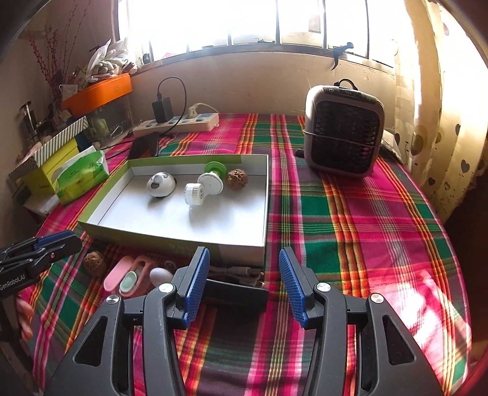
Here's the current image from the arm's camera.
**With a depth crop keeping only points farther than some threshold, which of the black block at 233,294 or the green-and-white spool could be kept while the other is removed?
(1) the green-and-white spool (2) the black block**
1

**If the robot clears objects from left to right in the image, which does it pick first, the pink clip or the green-and-white spool?
(1) the green-and-white spool (2) the pink clip**
2

**If the wrist camera rolled 180 degrees about its lens axis, on which side of the walnut would the white round gadget appear, left or right?
(1) left (2) right**
2

**If a gripper carried one of them right in front of its camera, which would leave more of the scene visible, the green-and-white spool or the shallow green-and-white box at 171,241?
(1) the green-and-white spool (2) the shallow green-and-white box**
1

**If the image were cropped to keep only x < width / 2, would the white round gadget be cut out?
(1) yes (2) no**
2

**If tape were laid horizontally from the left edge of the picture, which would it reach using less tape, the black block at 233,294 or the pink clip?
(1) the pink clip (2) the black block**
1

